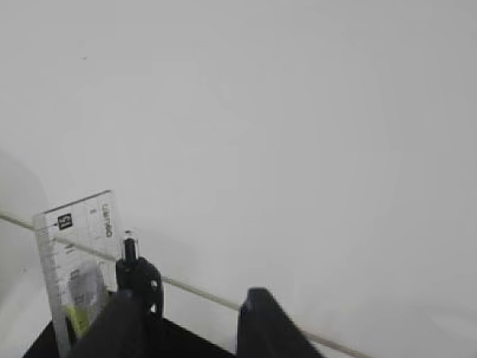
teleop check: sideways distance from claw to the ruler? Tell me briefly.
For the ruler: 3.5 centimeters to the left.
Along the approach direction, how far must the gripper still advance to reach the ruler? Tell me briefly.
Roughly 7.0 centimeters.
